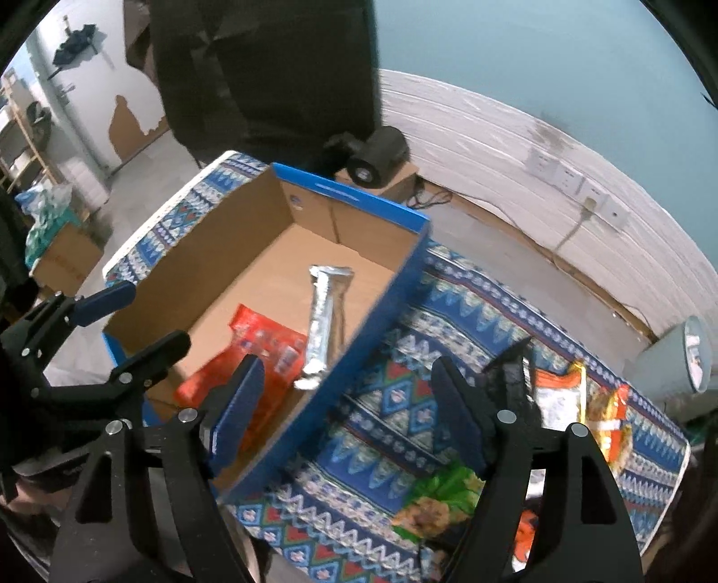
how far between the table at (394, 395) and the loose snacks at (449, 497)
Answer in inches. 4.7 inches
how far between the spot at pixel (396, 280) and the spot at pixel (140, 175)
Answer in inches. 79.8 inches
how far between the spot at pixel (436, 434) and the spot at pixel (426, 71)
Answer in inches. 33.2 inches
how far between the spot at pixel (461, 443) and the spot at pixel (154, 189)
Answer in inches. 70.1 inches
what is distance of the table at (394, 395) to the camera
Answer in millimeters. 259 millimeters
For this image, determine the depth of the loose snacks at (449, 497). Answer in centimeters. 18.6 centimeters
